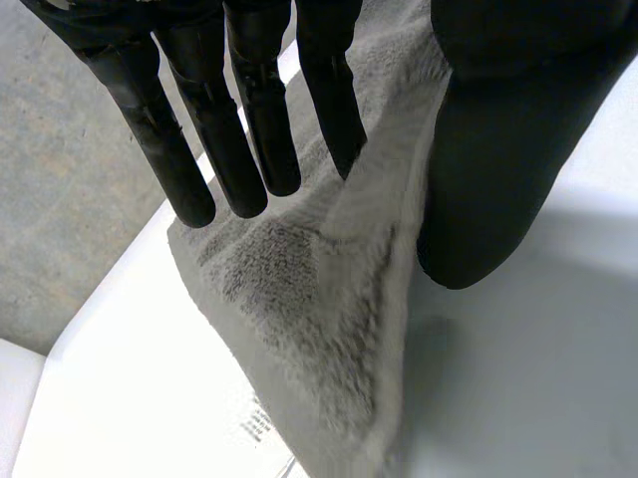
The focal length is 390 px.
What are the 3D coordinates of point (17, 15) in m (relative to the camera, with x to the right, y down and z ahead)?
(-0.407, -0.306, 0.524)

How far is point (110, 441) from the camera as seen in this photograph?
0.980 feet

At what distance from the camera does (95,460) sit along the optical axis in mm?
297

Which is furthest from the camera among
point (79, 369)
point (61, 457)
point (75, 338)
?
point (75, 338)

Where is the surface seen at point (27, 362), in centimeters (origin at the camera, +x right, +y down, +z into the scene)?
(-41.9, 17.3, 55.5)

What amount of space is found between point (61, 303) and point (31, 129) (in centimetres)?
26.3

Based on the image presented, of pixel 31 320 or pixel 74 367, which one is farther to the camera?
pixel 31 320

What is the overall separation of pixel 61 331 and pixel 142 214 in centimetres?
22.2

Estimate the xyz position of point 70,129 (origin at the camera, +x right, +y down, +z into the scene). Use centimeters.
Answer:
(-37.0, -16.7, 57.4)

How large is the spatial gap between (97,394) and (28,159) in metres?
0.39

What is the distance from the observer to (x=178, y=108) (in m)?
0.64

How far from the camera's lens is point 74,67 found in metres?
0.56

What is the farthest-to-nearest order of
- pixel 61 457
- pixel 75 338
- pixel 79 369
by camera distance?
pixel 75 338, pixel 79 369, pixel 61 457

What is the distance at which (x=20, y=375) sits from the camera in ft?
1.72

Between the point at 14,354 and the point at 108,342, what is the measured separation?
0.24m

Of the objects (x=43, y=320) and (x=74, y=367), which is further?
(x=43, y=320)

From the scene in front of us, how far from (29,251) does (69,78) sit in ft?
0.86

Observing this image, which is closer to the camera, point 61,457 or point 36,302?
point 61,457

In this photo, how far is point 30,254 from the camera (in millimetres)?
579

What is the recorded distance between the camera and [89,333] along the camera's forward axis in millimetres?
499

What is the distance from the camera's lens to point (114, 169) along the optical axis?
0.61m

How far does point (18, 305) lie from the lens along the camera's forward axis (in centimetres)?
58.4

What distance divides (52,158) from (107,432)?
439mm
